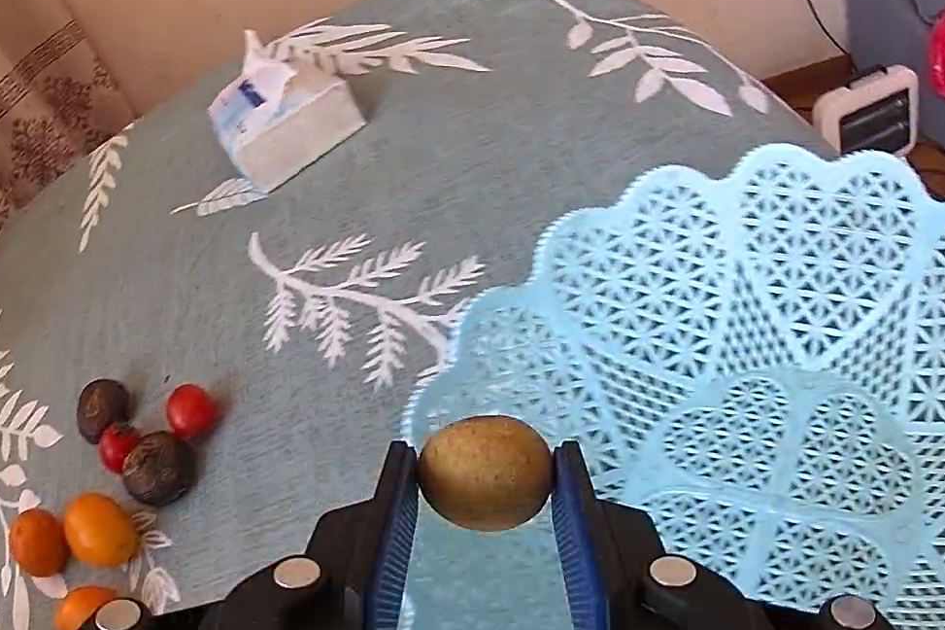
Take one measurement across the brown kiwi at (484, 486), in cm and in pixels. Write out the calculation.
Real size ≈ 2.3 cm
Edge pixels: (484, 416), (484, 532)
Size in pixels = 532 - 416 = 116 px
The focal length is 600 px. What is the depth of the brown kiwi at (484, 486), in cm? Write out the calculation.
Depth = focal length · real size / size in pixels = 600 · 2.3 / 116 = 11.9 cm
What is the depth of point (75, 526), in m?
0.229
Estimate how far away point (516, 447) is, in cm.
11.3
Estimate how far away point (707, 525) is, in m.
0.172
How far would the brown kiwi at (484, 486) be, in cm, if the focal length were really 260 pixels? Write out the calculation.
Depth = focal length · real size / size in pixels = 260 · 2.3 / 116 = 5.2 cm
